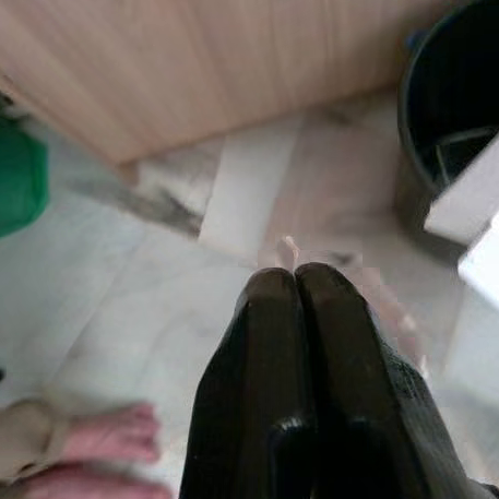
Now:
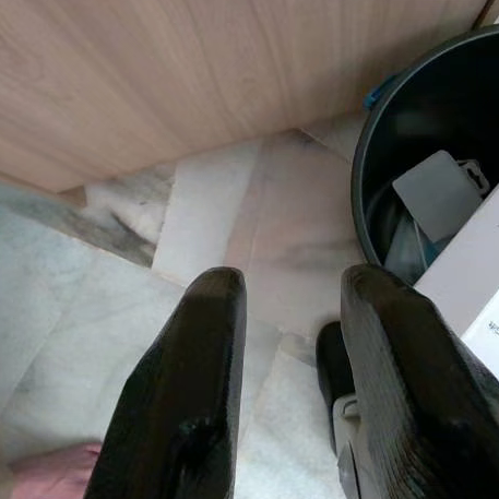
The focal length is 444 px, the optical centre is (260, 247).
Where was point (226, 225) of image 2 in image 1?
[269, 197]
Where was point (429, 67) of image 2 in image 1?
[460, 14]
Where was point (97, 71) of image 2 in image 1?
[175, 18]
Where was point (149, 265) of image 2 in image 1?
[196, 236]
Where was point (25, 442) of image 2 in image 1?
[73, 405]
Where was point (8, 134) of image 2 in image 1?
[90, 86]
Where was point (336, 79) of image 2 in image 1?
[374, 47]
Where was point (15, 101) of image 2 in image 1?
[105, 46]
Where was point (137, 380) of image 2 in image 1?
on the gripper
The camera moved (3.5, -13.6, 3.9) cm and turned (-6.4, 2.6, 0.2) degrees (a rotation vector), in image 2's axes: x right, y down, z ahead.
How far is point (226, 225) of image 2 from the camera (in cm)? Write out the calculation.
Match in image 1: (269, 197)
Lens distortion: small
With the camera's turn undone = (269, 197) rotated by (6.4, -2.6, -0.2) degrees = (249, 146)
Parallax in y = 146 − 225 = -79 px
Pixels from centre = 146 − 247 = -101 px
Depth = (focal length × move down − pixels from centre × move ahead) ÷ parallax = (444 × (-13.6) − (-101) × 3.9) ÷ (-79) = (-6038.4 − (-393.9)) ÷ (-79) = -5644.5 ÷ (-79) = 71.4 cm
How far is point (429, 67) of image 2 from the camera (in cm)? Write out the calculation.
Match in image 1: (460, 14)
Lens distortion: small
With the camera's turn undone = (460, 14) rotated by (6.4, -2.6, -0.2) degrees = (448, -49)
Parallax in y = -49 − 67 = -116 px
Pixels from centre = -49 − 247 = -296 px
Depth = (focal length × move down − pixels from centre × move ahead) ÷ parallax = (444 × (-13.6) − (-296) × 3.9) ÷ (-116) = (-6038.4 − (-1154.4)) ÷ (-116) = -4884 ÷ (-116) = 42.1 cm
